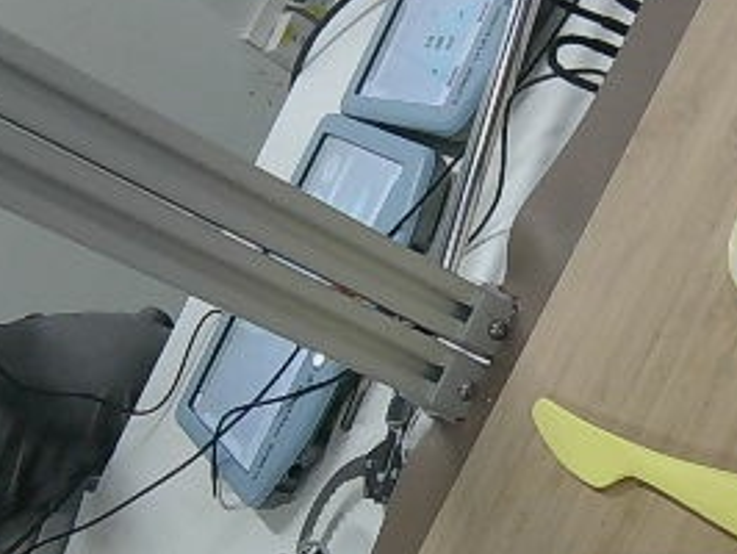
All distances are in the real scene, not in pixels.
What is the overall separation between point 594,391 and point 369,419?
0.39m

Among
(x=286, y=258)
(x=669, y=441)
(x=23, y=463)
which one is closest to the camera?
(x=669, y=441)

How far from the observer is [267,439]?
3.170ft

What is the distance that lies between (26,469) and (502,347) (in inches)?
36.28

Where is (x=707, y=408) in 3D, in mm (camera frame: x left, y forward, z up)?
(-127, 472, -49)

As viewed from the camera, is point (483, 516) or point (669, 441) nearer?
point (669, 441)

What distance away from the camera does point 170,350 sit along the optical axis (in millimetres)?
1294

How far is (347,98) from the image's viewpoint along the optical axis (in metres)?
1.11

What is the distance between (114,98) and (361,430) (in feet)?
1.40

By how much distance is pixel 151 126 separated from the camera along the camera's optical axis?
1.781 feet

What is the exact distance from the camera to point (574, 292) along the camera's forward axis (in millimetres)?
574

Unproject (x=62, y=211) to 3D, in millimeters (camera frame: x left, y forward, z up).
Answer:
(120, 537, 25)

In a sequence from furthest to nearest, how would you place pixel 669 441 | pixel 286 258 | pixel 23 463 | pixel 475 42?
pixel 23 463 > pixel 475 42 > pixel 286 258 > pixel 669 441

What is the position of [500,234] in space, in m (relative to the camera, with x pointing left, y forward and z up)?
(-0.086, 0.850, 0.029)

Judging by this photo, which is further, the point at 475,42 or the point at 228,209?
the point at 475,42

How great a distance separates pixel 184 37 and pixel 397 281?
78.93 inches

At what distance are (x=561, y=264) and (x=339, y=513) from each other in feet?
1.12

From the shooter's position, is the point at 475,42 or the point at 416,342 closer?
the point at 416,342

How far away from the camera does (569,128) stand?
0.82 meters

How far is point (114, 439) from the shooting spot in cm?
135.2

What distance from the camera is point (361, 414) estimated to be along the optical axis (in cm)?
92.1

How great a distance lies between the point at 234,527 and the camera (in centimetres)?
101.9

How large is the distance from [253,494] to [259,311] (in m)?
0.41
